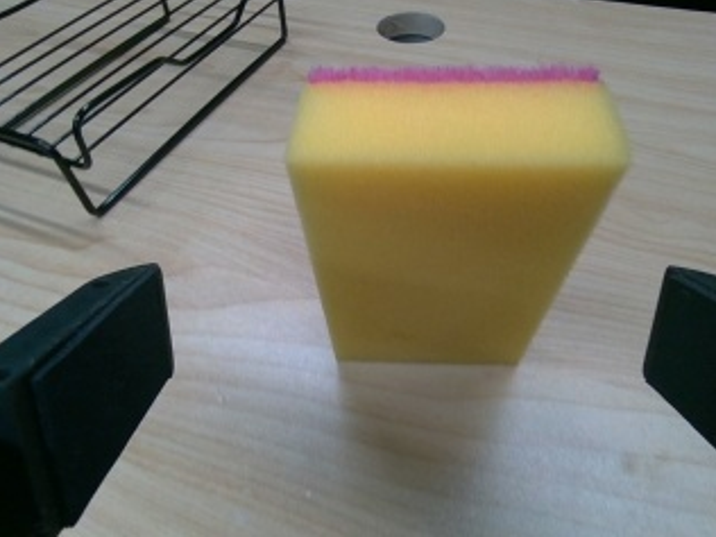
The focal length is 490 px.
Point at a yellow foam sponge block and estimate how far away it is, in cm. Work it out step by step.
Location: (458, 162)
Edges: (302, 216), (599, 213)
Size in the image = sqrt((599 - 302)**2 + (216 - 213)**2) = 297 px
Actual size ~ 6.6 cm
Distance from the camera = focal length * actual size / size in the image = 490 * 6.6 / 297 = 10.9 cm
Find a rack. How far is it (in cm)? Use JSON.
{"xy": [64, 91], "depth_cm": 32.3}
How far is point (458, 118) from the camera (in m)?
0.104
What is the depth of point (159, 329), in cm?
8.9
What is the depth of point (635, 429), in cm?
16.8
